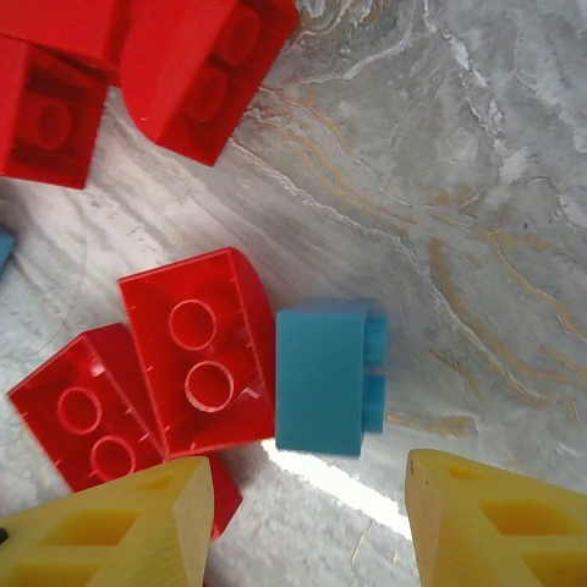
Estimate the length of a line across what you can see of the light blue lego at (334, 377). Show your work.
Physical size ≈ 2.4 cm
Opposite edges: (276, 377), (383, 377)
Apparent size = 383 - 276 = 107 px
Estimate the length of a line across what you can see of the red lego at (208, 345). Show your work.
Physical size ≈ 4.7 cm
Opposite edges: (185, 261), (236, 444)
Apparent size = √((236 - 185)² + (444 - 261)²) = 190 px
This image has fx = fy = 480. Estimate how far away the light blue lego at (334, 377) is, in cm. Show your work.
Depth = focal length · physical size / apparent size = 480 · 2.4 / 107 = 10.8 cm
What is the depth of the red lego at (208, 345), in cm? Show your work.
Depth = focal length · physical size / apparent size = 480 · 4.7 / 190 = 11.9 cm
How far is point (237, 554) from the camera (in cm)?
14.7
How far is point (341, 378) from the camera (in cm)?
10.3
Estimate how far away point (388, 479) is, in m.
0.14
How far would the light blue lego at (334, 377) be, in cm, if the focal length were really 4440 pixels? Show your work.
Depth = focal length · physical size / apparent size = 4440 · 2.4 / 107 = 99.6 cm
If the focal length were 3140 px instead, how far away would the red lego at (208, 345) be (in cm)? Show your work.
Depth = focal length · physical size / apparent size = 3140 · 4.7 / 190 = 77.7 cm
